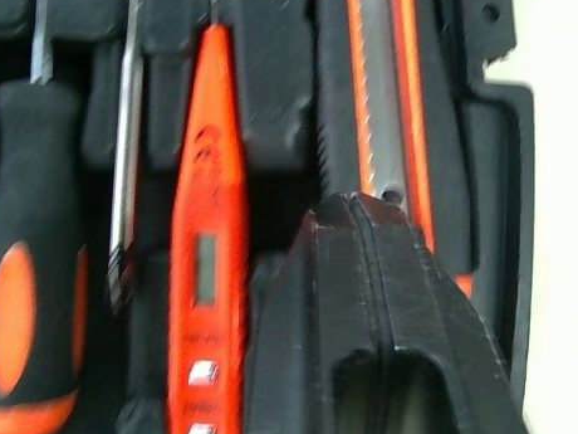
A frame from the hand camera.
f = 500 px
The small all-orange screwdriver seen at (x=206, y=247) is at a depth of 11.6 centimeters.
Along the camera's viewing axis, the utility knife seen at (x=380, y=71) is 12.3 centimeters out.
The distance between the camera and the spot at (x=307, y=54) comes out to 12.1 centimeters.
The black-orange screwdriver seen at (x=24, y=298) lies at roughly 10.9 centimeters from the camera.
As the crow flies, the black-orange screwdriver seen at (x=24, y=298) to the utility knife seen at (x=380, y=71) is 9.7 centimeters.
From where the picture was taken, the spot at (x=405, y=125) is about 12.0 centimeters away.
